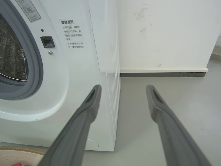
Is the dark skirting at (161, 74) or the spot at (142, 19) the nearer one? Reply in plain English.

The spot at (142, 19) is closer.

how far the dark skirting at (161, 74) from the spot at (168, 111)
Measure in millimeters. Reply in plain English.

That's roughly 903 millimeters.

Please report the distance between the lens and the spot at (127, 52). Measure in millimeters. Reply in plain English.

Around 841 millimeters.

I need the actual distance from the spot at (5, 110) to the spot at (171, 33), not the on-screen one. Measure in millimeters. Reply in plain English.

approx 931 millimeters

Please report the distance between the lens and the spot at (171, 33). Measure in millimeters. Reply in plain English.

I'd estimate 712 millimeters.

